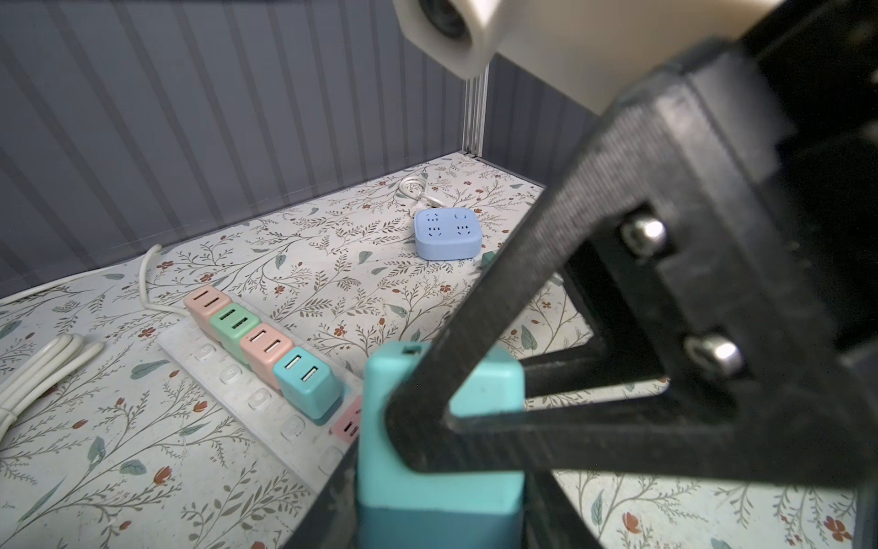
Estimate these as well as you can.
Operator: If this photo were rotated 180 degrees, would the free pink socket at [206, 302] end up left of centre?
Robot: No
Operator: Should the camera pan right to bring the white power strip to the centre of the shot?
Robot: No
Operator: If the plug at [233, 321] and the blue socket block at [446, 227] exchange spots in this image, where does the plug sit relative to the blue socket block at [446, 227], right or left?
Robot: Right
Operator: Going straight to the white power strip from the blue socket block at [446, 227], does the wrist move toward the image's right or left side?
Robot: Left
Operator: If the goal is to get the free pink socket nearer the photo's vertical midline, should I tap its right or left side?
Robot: Left
